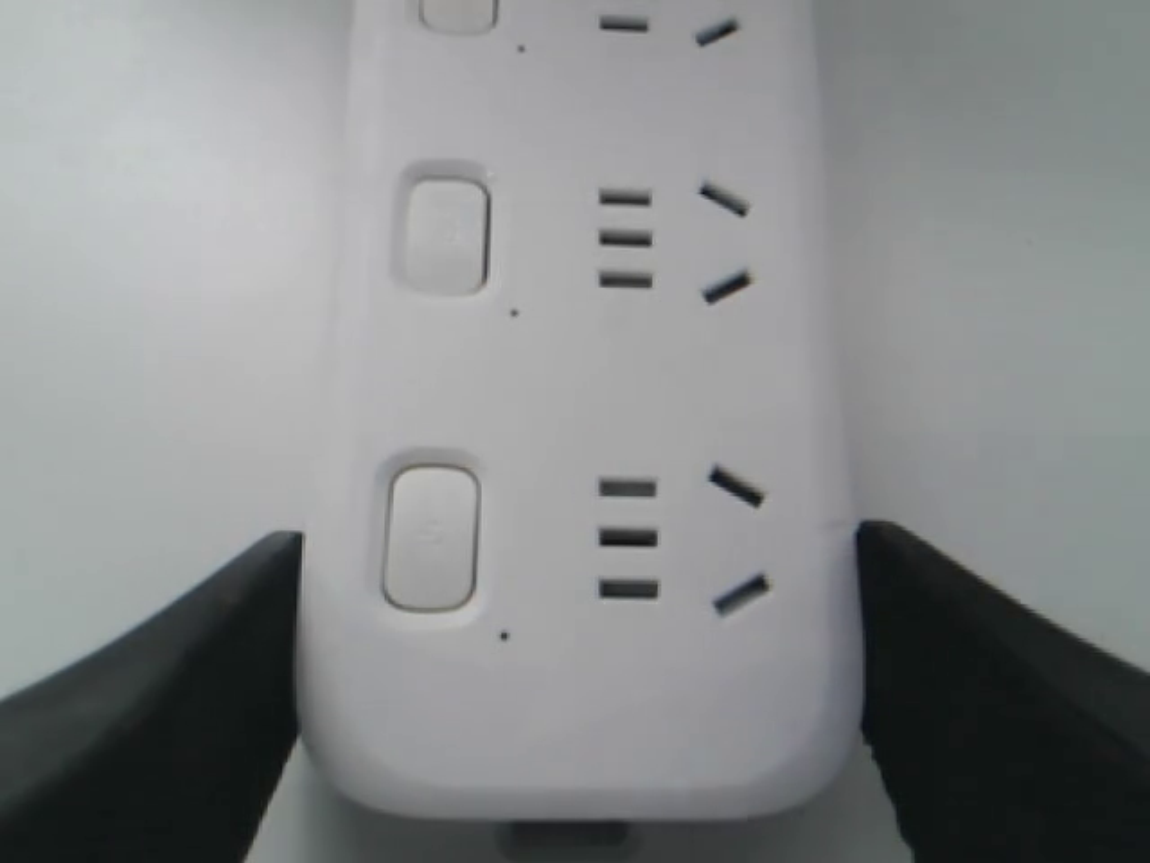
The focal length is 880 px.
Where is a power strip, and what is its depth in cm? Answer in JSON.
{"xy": [575, 684], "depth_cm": 9.7}
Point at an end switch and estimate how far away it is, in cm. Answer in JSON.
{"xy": [433, 533], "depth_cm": 10.1}
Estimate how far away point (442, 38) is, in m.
0.118
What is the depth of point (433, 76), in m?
0.117
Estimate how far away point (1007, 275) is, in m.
0.155
